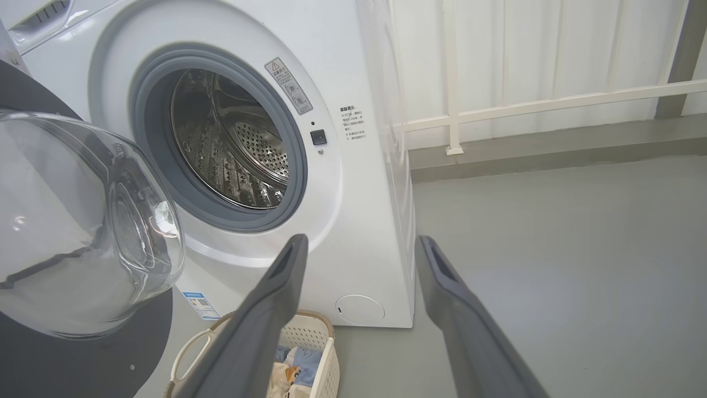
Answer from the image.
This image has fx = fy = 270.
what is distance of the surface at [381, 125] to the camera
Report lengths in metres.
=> around 0.390 metres
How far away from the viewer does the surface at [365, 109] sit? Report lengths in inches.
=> around 14.3 inches
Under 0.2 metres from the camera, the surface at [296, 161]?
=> nope
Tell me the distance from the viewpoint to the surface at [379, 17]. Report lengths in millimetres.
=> around 438 millimetres
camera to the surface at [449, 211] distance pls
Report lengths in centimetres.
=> around 98.6 centimetres
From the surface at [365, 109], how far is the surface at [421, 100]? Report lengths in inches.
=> around 39.4 inches
